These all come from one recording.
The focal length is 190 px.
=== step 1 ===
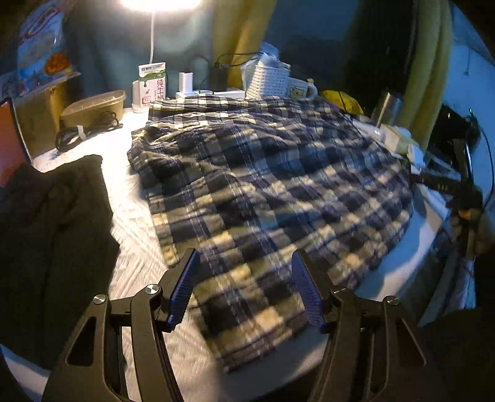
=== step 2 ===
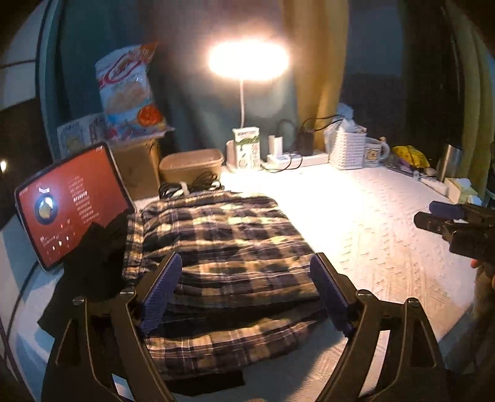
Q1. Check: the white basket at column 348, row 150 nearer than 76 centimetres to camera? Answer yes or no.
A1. yes

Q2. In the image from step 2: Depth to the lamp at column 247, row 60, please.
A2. 32.6 centimetres

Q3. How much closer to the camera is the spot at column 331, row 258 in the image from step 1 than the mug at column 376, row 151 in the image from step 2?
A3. 31.1 centimetres

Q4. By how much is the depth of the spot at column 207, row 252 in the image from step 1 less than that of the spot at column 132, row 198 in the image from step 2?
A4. 25.0 centimetres

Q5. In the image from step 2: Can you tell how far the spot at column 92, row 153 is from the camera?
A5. 28.1 centimetres

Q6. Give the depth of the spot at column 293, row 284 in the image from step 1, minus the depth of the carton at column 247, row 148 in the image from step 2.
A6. -33.8 centimetres

